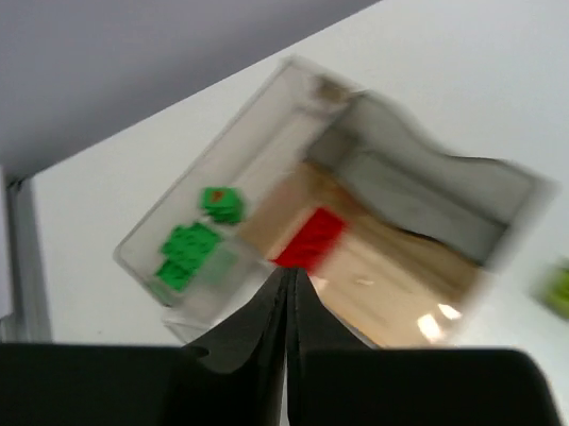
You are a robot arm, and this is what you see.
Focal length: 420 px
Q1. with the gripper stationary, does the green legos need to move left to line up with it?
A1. No.

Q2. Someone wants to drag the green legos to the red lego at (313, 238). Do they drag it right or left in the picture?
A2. Right.

